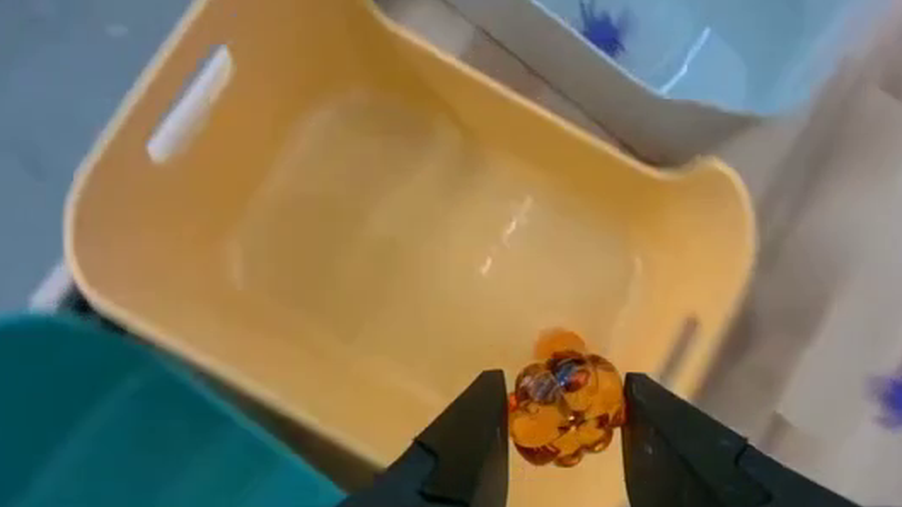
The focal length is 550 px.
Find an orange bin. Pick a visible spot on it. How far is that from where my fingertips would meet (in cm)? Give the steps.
Where the fingertips would meet: pixel (565, 399), depth ≈ 11.0 cm
Orange bin: pixel (306, 246), depth ≈ 24.8 cm
Forward = object depth - fingertip depth = 24.8 - 11.0 = 13.8 cm
Right of the fingertips ≈ -10.4 cm
Down from the fingertips ≈ -4.4 cm
Total distance = sqrt(forward^2 + right^2 + down^2) = sqrt(13.8^2 + (-10.4)^2 + (-4.4)^2) = 17.8 cm
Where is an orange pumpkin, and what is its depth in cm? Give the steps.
Position in the image: (563, 408)
Opposite edges: (533, 463), (596, 353)
Span in pixels = sqrt((596 - 533)^2 + (463 - 353)^2) = 127 px
Real span ≈ 2.3 cm
Distance from the camera = focal length * real span / span in pixels = 550 * 2.3 / 127 = 10.0 cm
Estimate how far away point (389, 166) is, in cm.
25.5
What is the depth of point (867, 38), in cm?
28.3
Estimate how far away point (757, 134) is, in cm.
27.4
